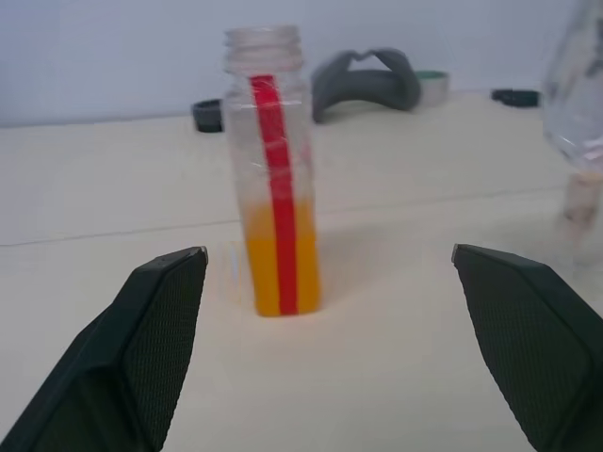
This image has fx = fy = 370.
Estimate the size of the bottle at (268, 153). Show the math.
Actual size ~ 15.4 cm
Endpoints: (262, 27), (277, 315)
Size in pixels = sqrt((277 - 262)**2 + (315 - 27)**2) = 288 px
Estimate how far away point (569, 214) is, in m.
0.217
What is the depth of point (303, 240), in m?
0.201
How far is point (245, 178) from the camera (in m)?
0.183
